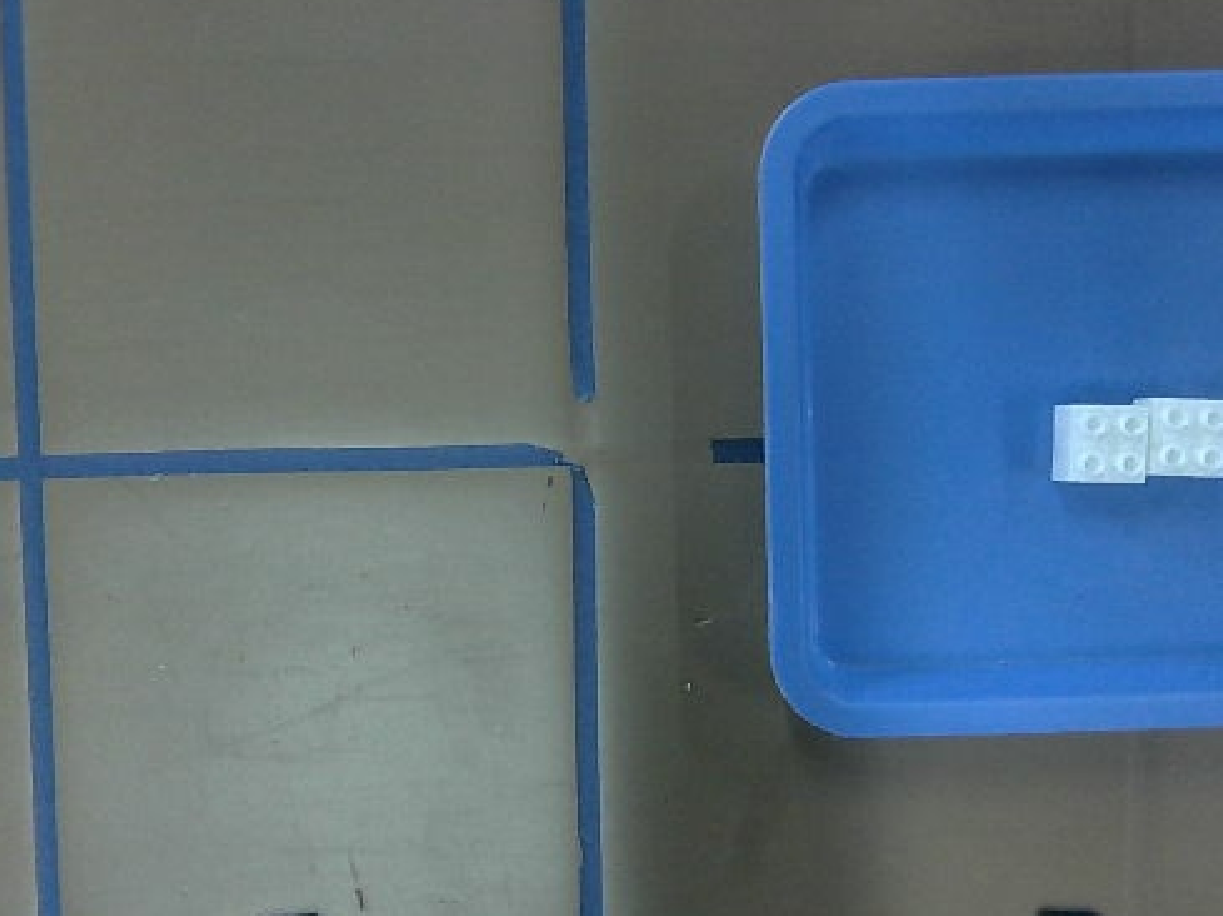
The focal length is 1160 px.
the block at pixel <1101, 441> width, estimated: 36 millimeters
